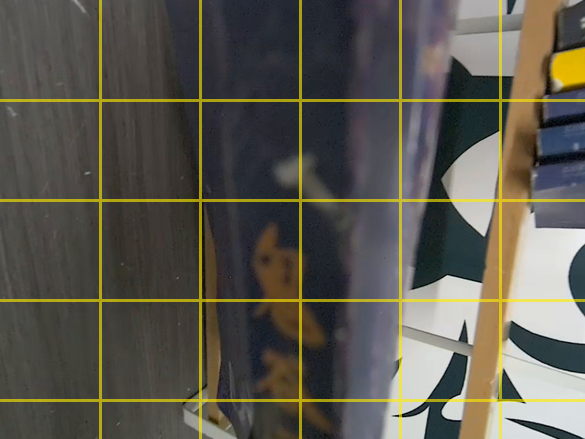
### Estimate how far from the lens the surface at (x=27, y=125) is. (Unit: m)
0.192

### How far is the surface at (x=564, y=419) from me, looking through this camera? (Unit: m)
0.451

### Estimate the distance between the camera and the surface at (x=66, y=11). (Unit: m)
0.196

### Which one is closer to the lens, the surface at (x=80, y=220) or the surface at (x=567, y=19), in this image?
surface at (x=567, y=19)

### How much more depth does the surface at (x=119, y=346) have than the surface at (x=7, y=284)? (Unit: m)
0.054

